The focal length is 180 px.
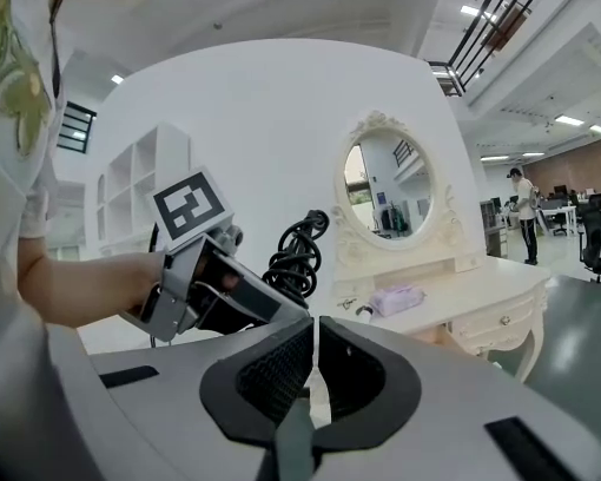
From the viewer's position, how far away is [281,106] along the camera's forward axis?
88.0 cm

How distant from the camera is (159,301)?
140 mm

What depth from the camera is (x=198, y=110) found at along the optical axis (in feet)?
3.324

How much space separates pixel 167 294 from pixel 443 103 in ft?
4.512

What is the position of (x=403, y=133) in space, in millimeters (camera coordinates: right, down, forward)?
(513, -535, 722)

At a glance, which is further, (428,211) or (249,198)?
(249,198)

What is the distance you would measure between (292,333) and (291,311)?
0.229 ft

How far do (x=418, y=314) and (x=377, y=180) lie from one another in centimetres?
68.8

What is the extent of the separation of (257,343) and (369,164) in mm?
986

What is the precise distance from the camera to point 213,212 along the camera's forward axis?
0.473 feet

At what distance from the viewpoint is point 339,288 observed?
0.746m

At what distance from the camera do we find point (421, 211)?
2.653 ft

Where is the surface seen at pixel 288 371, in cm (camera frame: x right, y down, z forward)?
(-0.7, 6.6, 7.9)

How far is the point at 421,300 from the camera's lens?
49.7cm

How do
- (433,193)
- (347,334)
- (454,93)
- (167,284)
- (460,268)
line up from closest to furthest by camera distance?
1. (347,334)
2. (167,284)
3. (460,268)
4. (433,193)
5. (454,93)

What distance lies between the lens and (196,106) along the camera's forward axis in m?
1.017

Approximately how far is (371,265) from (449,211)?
48.5 cm

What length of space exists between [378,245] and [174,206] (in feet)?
2.677

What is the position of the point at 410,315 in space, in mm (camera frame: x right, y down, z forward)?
(333, 233, 467)

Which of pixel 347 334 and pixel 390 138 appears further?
pixel 390 138

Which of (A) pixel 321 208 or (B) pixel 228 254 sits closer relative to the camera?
(B) pixel 228 254

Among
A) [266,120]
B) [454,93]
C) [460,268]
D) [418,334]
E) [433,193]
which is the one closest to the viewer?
[418,334]

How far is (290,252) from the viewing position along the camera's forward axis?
7.68 inches
